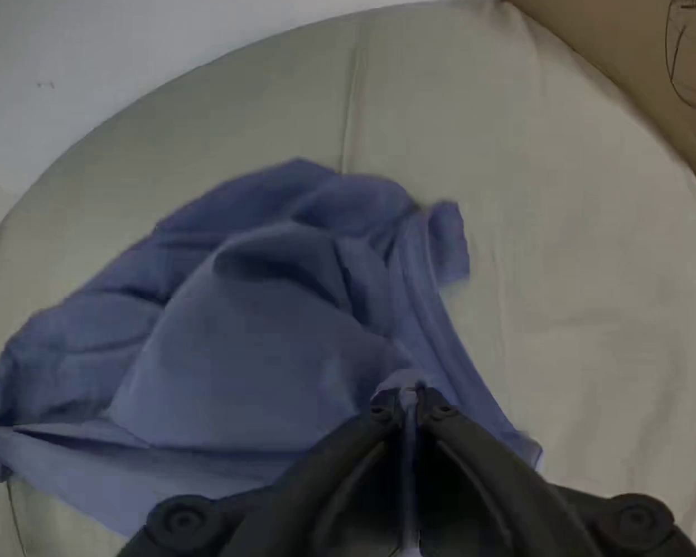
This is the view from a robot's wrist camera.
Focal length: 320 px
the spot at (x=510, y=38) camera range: 30.0 cm
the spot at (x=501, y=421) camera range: 14.4 cm
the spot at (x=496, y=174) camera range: 21.1 cm
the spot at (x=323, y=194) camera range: 23.0 cm
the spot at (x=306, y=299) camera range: 20.5 cm
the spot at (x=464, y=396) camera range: 15.4 cm
